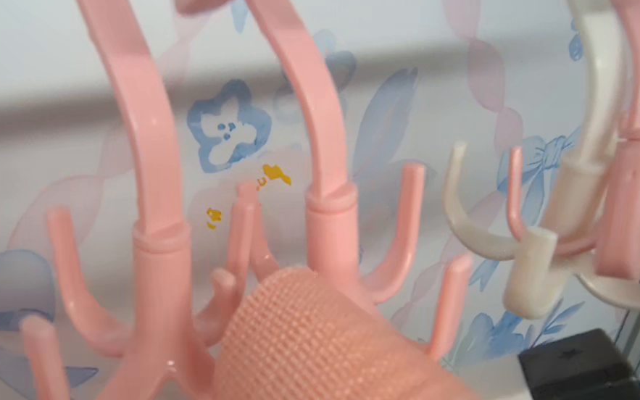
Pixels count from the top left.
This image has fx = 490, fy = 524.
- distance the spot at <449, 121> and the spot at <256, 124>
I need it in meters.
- Approx. 0.183 m.
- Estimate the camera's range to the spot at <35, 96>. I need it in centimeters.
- Approx. 27.6 cm.
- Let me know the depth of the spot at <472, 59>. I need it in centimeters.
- Approx. 44.5 cm.
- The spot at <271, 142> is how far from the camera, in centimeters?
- Approx. 37.2 cm.
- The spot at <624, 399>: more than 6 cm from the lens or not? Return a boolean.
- True
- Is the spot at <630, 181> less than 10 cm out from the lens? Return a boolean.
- False
